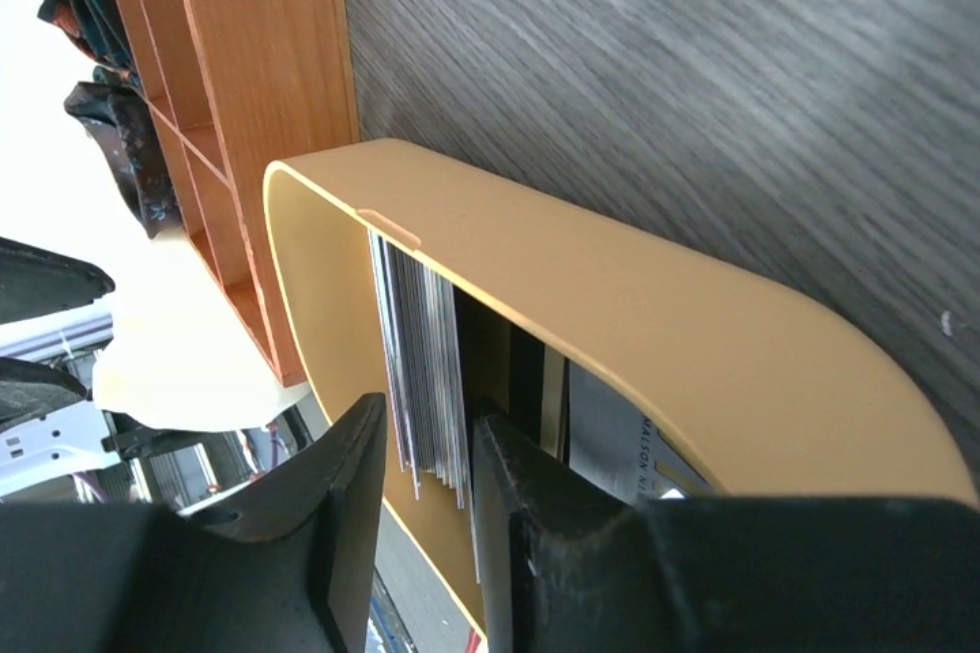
gripper to the oval tan dish @ 781,402: go left or go right? right
